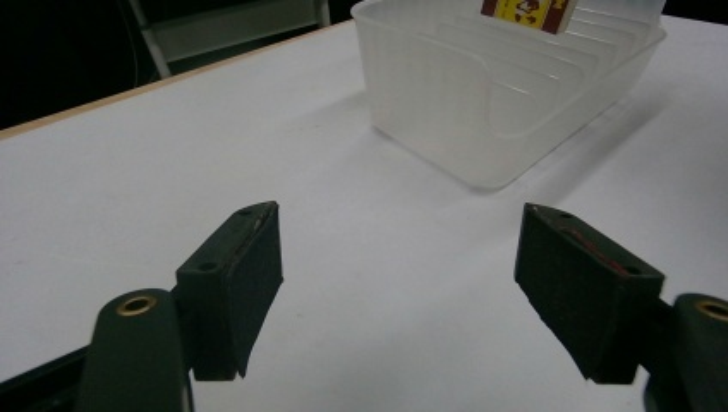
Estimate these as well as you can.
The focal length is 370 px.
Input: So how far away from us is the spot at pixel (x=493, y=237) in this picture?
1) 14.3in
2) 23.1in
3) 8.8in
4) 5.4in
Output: 3) 8.8in
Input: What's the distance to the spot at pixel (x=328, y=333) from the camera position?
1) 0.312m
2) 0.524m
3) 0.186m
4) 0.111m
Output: 3) 0.186m
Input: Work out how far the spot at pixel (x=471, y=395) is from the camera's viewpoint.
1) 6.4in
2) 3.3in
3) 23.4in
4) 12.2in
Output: 1) 6.4in
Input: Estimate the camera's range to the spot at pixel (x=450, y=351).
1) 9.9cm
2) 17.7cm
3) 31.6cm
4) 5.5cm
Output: 2) 17.7cm
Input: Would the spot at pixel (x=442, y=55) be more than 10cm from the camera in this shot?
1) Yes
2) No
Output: 1) Yes
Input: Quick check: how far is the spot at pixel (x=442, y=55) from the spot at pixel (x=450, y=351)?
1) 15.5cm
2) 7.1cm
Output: 1) 15.5cm
